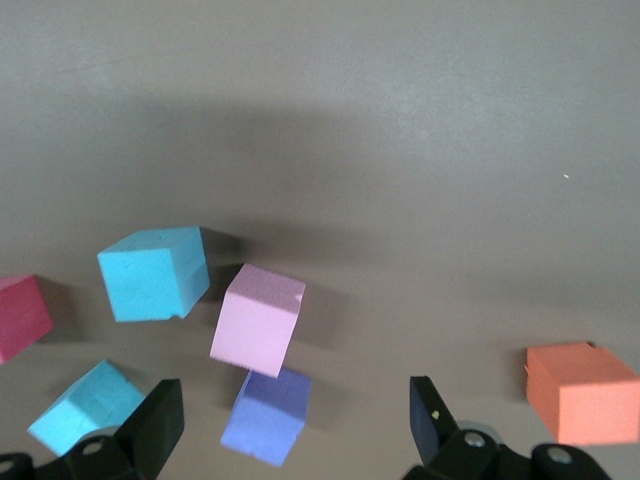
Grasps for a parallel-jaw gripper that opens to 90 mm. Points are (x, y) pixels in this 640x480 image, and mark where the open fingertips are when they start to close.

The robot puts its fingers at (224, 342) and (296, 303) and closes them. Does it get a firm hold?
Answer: No

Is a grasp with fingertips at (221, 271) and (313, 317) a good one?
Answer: Yes

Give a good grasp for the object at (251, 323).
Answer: [[216, 303], [305, 331]]

